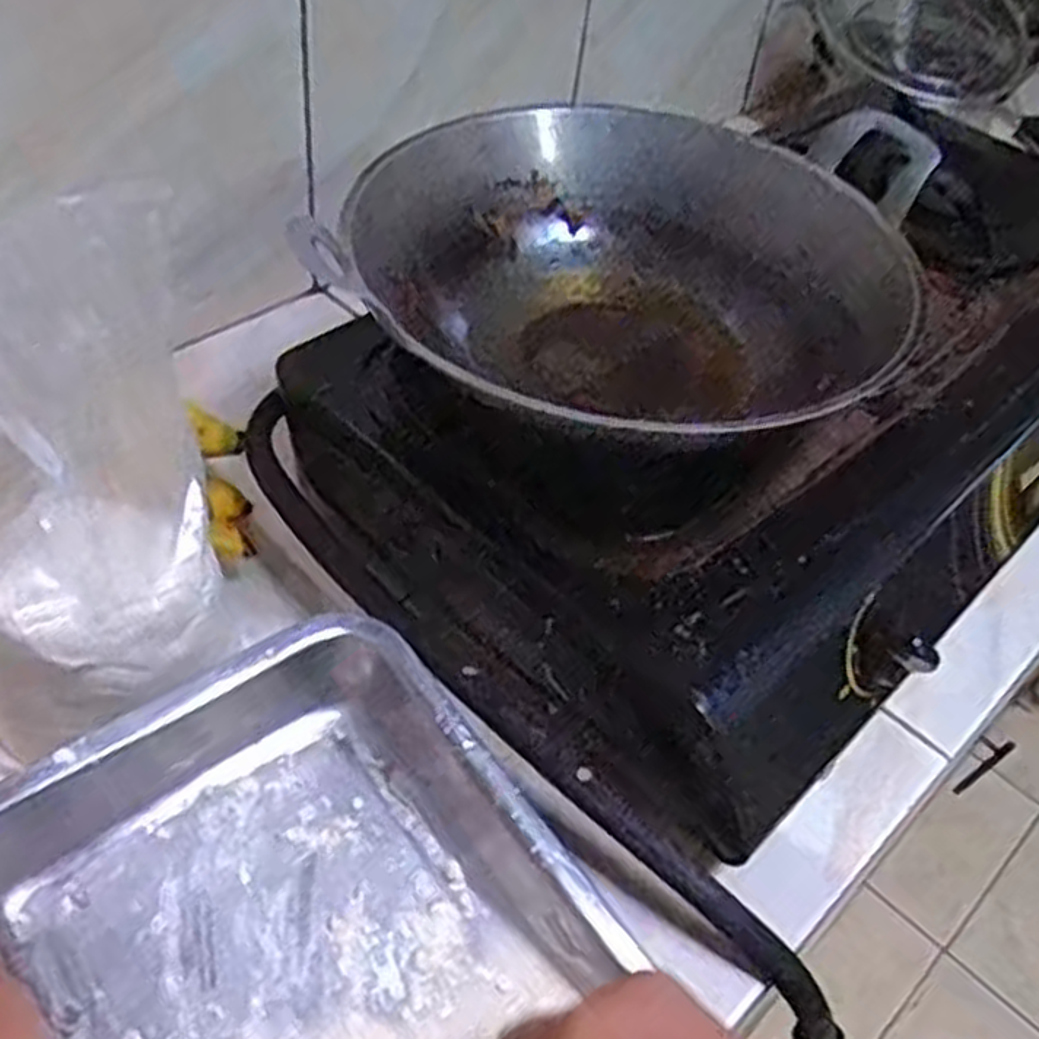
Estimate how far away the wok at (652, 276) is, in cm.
57.5
